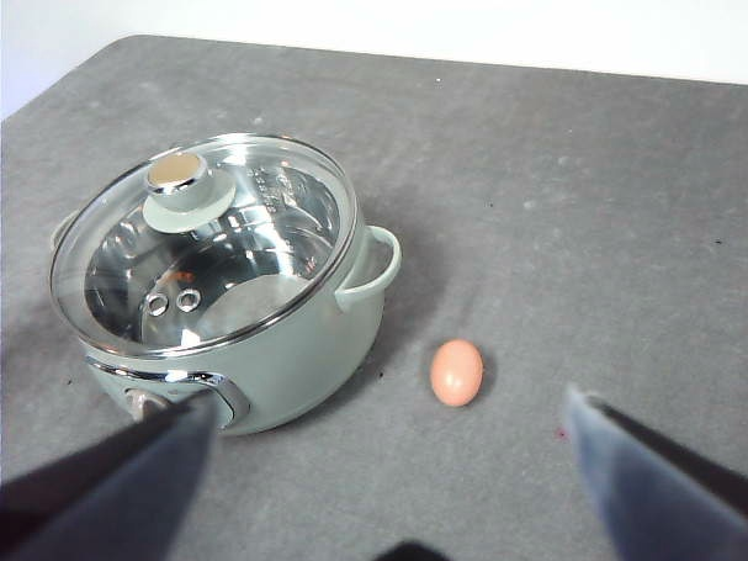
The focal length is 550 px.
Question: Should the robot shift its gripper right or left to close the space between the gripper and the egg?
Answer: right

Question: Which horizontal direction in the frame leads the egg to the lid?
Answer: left

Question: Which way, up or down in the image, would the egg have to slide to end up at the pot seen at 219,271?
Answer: up

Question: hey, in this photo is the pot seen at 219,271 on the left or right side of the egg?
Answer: left

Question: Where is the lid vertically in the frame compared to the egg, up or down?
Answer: up

